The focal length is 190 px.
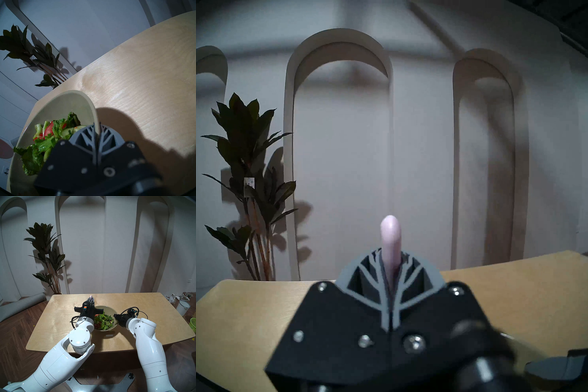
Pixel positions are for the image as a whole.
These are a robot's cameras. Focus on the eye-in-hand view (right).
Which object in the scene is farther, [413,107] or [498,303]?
[413,107]

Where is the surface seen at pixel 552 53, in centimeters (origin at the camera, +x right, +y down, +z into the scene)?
(194.9, -174.2, 175.7)

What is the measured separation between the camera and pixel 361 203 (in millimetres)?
1760

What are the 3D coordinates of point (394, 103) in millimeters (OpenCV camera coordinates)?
(21, -771, 1562)

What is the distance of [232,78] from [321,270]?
185.5 centimetres

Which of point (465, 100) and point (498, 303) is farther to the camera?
point (465, 100)

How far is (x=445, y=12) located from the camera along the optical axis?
1502 millimetres

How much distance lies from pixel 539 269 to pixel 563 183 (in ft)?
7.032

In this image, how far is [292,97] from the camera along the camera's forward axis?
1539 millimetres

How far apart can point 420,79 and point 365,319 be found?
184.3 centimetres

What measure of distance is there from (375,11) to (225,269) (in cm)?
267.5

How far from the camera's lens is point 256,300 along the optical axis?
41.1 centimetres

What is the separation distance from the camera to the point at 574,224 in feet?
6.760

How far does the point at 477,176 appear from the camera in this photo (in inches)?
77.90

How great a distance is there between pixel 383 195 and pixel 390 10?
166.7 centimetres

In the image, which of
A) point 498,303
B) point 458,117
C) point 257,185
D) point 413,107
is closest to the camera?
point 498,303

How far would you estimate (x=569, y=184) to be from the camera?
1990mm

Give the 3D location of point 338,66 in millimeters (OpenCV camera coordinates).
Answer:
(-482, -1157, 1593)

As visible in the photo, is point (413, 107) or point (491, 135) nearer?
point (413, 107)

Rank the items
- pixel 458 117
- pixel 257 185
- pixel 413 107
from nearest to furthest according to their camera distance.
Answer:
pixel 257 185
pixel 413 107
pixel 458 117

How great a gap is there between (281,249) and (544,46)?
11.615 ft

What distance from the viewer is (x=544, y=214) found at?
1957 millimetres

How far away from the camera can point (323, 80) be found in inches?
62.82
